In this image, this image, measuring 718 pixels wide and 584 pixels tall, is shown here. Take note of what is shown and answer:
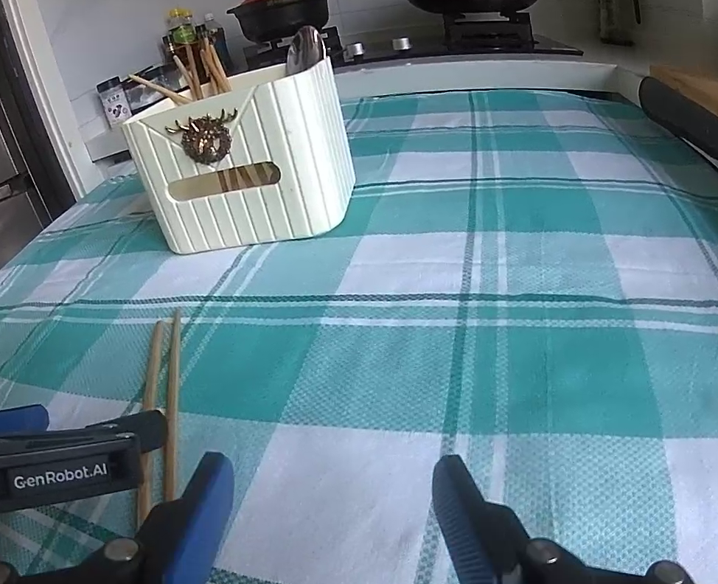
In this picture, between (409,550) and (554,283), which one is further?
(554,283)

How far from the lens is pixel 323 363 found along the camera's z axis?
0.235 metres

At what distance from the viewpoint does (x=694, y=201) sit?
315 mm

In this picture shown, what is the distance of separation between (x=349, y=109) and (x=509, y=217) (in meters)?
0.439

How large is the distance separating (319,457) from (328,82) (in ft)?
0.954

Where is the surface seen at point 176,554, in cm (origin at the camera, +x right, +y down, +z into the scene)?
(-3.5, 4.9, 7.1)

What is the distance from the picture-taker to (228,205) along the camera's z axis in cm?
33.9

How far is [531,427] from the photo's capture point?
0.179m

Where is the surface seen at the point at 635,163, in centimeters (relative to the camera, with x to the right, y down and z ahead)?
(28.1, -13.7, 38.6)

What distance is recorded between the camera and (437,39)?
975 mm

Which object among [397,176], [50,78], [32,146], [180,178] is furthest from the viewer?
[32,146]

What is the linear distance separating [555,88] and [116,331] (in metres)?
0.697

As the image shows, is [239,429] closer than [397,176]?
Yes

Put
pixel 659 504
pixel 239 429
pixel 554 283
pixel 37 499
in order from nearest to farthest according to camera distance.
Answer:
pixel 37 499, pixel 659 504, pixel 239 429, pixel 554 283

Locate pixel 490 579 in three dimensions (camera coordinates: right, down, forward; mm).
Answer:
(25, 52, 69)

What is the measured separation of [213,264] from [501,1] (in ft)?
2.597

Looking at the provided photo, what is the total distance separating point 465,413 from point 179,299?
8.66 inches

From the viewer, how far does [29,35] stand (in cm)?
62.3

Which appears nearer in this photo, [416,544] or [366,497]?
[416,544]

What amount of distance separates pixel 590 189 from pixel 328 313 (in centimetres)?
25.5

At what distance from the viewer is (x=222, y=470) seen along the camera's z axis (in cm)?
10.6

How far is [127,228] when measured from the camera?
458mm

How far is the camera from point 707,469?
0.139 metres
